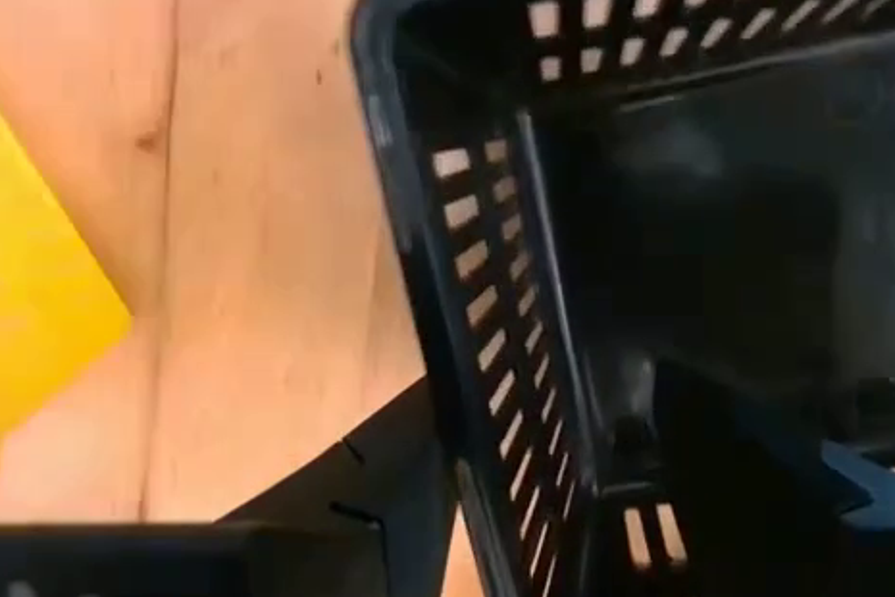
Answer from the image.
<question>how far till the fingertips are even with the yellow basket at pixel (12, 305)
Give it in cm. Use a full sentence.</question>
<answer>Along the tool axis, the yellow basket at pixel (12, 305) sits beyond the tool tip by 1cm.</answer>
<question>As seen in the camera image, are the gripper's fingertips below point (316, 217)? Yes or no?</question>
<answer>Yes.</answer>
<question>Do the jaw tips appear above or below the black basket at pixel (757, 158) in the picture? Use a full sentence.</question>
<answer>The jaw tips appear below the black basket at pixel (757, 158) in the picture.</answer>
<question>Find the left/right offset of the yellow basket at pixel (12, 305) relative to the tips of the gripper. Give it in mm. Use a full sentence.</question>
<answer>With respect to the gripper tips, the lateral displacement of the yellow basket at pixel (12, 305) is 103mm to the left.</answer>
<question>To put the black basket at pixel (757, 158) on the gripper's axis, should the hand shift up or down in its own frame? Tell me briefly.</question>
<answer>Shift up.</answer>
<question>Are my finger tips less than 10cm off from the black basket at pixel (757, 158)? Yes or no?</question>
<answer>yes</answer>
